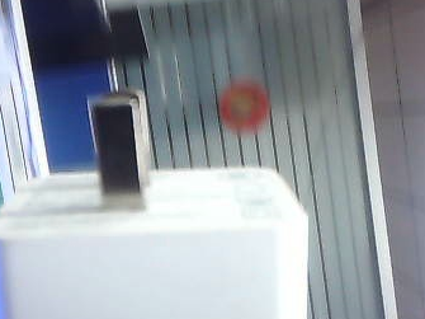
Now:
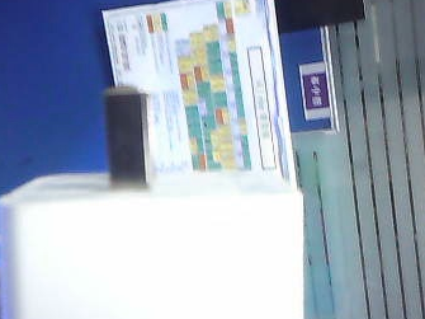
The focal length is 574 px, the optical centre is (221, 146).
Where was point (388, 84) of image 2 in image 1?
[175, 120]
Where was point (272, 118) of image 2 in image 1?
[25, 152]
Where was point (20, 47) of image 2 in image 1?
out of view
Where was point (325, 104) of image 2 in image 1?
hidden
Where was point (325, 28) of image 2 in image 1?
[111, 68]
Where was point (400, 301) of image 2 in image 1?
out of view
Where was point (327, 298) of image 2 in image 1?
out of view
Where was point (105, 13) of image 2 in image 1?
out of view
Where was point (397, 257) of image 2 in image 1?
hidden
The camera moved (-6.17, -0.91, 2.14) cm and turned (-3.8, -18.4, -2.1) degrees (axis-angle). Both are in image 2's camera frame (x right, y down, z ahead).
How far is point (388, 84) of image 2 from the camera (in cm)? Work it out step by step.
Match in image 1: (175, 120)
Lens distortion: small
Corrected for the turn = (175, 120) rotated by (3.8, 18.4, 2.1) degrees = (364, 82)
Parallax in x = 364 − 388 = -24 px
Pixels from centre = 364 − 221 = 143 px
Depth = (focal length × move right − pixels from centre × move ahead) / parallax = (574 × (-6.17) − 143 × 2.14) / (-24) = (-3541.58 − 306.02) / (-24) = -3847.6 / (-24) = 160.3 cm
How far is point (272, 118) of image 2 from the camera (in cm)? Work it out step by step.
Match in image 1: (25, 152)
Lens distortion: small
Corrected for the turn = (25, 152) rotated by (3.8, 18.4, 2.1) degrees = (217, 111)
Parallax in x = 217 − 272 = -55 px
Pixels from centre = 217 − 221 = -4 px
Depth = (focal length × move right − pixels from centre × move ahead) / parallax = (574 × (-6.17) − (-4) × 2.14) / (-55) = (-3541.58 − (-8.56)) / (-55) = -3533.02 / (-55) = 64.2 cm
